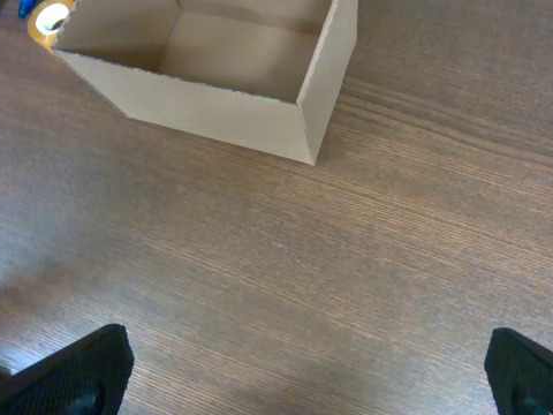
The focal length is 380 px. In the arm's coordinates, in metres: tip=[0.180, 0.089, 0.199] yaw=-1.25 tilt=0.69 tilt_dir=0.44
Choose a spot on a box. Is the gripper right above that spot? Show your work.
Box: pixel (222, 69)
Going straight down, the gripper lands at: (337, 315)
Gap right in the picture ≈ -0.110 m
Gap up in the picture ≈ 0.230 m
Picture right, in the arm's axes = (cos(yaw), sin(yaw)) = (cos(-1.25), sin(-1.25)) = (0.315, -0.949)
Picture up, in the arm's axes = (-sin(yaw), cos(yaw)) = (0.949, 0.315)
Move = gap right · picture right + gap up · picture up = -0.110 · (0.315, -0.949) + 0.230 · (0.949, 0.315) = (0.184, 0.177) m
Goal = tip + move = (0.180, 0.089) + (0.184, 0.177) = (0.364, 0.266) m
Distance to move = √(0.184² + 0.177²) = 0.255 m
Lined up (within 0.02 m)? 0.255 ≥ 0.02, so no
